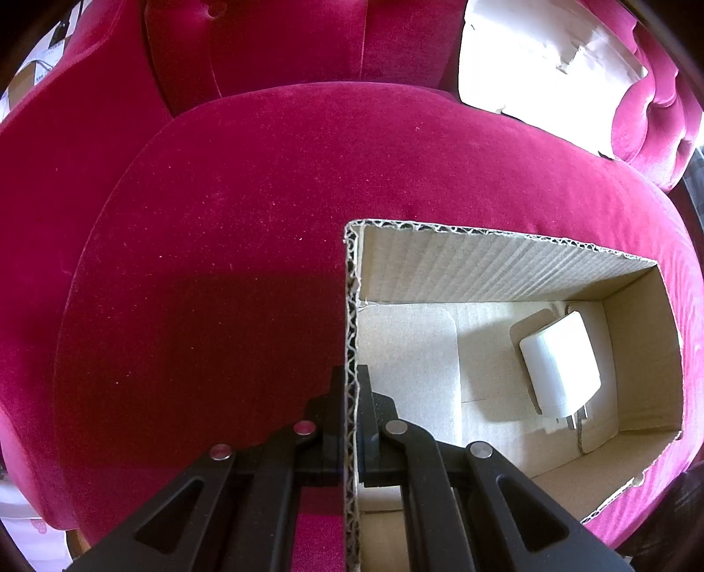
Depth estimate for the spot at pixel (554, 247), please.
86 mm
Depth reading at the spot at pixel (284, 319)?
137 mm
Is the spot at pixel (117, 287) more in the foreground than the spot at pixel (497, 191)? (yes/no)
Yes
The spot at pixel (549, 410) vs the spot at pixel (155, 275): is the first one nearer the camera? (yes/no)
Yes
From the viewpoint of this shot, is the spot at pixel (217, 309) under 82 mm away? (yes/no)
No
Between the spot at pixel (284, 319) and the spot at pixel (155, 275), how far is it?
98 mm
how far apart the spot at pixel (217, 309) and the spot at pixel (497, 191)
210 mm
